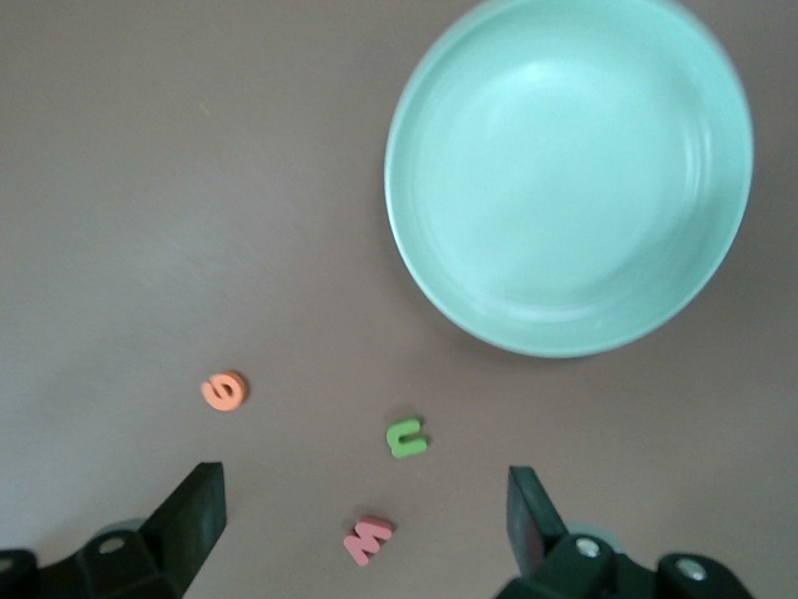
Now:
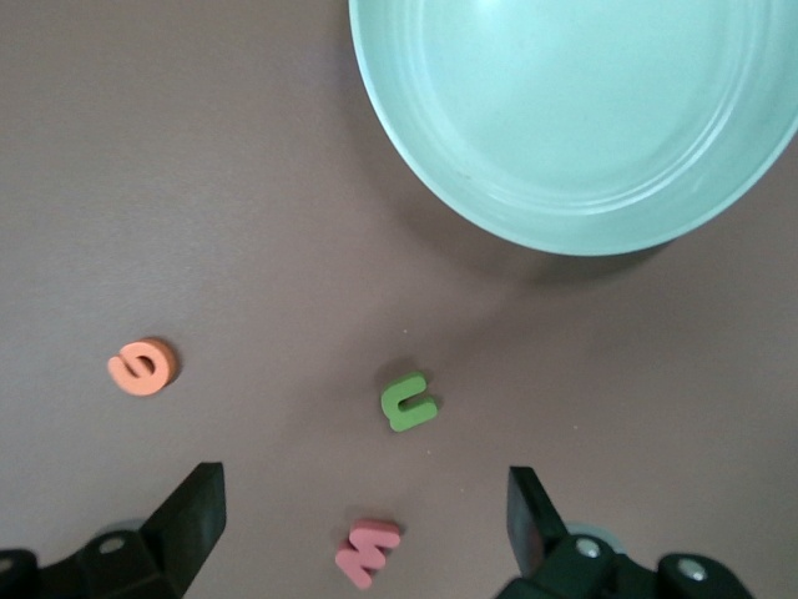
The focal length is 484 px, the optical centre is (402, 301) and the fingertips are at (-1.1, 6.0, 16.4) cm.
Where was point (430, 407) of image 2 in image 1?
[422, 443]
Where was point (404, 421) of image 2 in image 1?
[402, 451]
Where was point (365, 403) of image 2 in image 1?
[375, 434]
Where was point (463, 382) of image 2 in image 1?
[448, 428]
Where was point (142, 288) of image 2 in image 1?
[229, 338]
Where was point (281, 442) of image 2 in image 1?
[312, 454]
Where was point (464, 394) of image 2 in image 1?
[449, 436]
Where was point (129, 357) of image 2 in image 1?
[215, 383]
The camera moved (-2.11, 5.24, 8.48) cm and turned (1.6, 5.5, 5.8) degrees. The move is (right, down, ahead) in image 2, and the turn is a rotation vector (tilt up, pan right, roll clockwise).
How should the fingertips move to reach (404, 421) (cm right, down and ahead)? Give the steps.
Match in image 1: (402, 451)
Lens distortion: small
With the camera's turn undone = (402, 451) rotated by (-1.6, -5.5, -5.8) degrees = (371, 468)
Disparity in y = 468 - 421 = 47 px
Pixels from centre = 468 - 301 = 167 px
Depth = (focal length * move down - pixels from centre * move ahead) / disparity = (484 * 5.24 - 167 * 8.48) / 47 = (2536.16 - 1416.16) / 47 = 1120 / 47 = 23.8 cm
Right of the camera = (x - centre x) * depth / focal length = (404 - 402) * 23.8 / 484 = 0.1 cm
Down from the camera = (y - centre y) * depth / focal length = (421 - 301) * 23.8 / 484 = 5.9 cm
From the fingertips = (right, down, depth) - fingertips = (0.1, 5.9, 23.8) - (-1.1, 6.0, 16.4) = (1.2, -0.1, 7.4) cm
Would closing now pinch that exact spot? no
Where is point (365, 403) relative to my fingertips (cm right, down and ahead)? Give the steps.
Match in image 1: (375, 434)
Lens distortion: small
With the camera's turn undone = (375, 434) rotated by (-1.6, -5.5, -5.8) degrees = (342, 454)
Disparity in y = 454 - 403 = 51 px
Pixels from centre = 454 - 301 = 153 px
Depth = (focal length * move down - pixels from centre * move ahead) / disparity = (484 * 5.24 - 153 * 8.48) / 51 = (2536.16 - 1297.44) / 51 = 1238.72 / 51 = 24.3 cm
Right of the camera = (x - centre x) * depth / focal length = (365 - 402) * 24.3 / 484 = -1.9 cm
Down from the camera = (y - centre y) * depth / focal length = (403 - 301) * 24.3 / 484 = 5.1 cm
From the fingertips = (right, down, depth) - fingertips = (-1.9, 5.1, 24.3) - (-1.1, 6.0, 16.4) = (-0.8, -0.9, 7.9) cm
Would closing now pinch that exact spot? no
